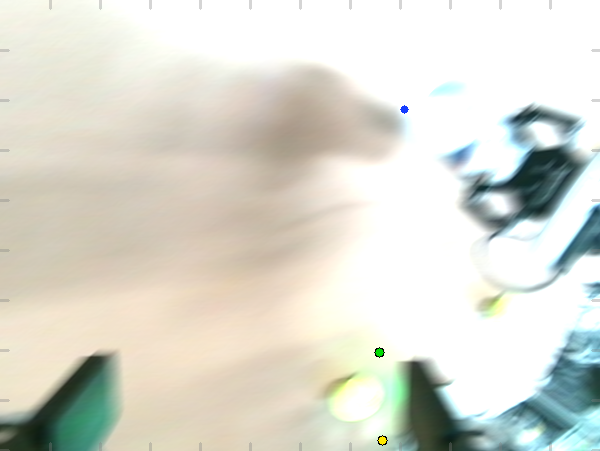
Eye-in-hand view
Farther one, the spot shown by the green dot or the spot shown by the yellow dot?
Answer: The spot shown by the yellow dot.
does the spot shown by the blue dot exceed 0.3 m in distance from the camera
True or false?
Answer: True.
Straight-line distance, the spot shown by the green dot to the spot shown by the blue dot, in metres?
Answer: Approx. 0.455 m.
